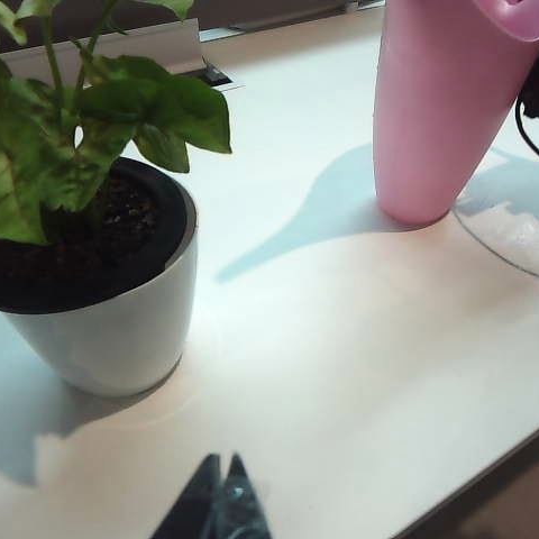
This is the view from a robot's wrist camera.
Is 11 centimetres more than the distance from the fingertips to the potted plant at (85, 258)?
no
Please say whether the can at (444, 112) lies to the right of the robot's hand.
yes
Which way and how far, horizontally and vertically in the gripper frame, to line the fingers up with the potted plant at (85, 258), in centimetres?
left: 9.6 centimetres, then down: 5.2 centimetres
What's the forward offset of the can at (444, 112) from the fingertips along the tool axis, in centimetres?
roughly 33.1 centimetres
